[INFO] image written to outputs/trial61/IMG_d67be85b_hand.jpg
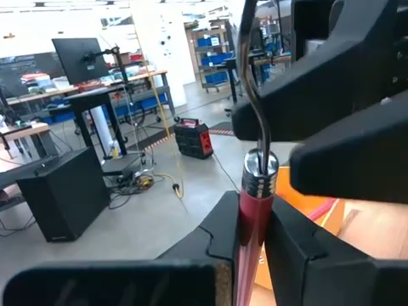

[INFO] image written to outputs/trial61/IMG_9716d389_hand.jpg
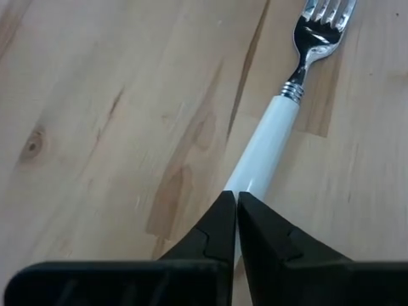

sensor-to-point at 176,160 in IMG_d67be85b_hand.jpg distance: 3.39 meters
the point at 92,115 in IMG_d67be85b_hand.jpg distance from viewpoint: 3.42 meters
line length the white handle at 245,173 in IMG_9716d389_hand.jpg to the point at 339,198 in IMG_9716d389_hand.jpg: 0.04 meters
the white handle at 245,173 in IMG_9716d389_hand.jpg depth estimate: 0.11 meters
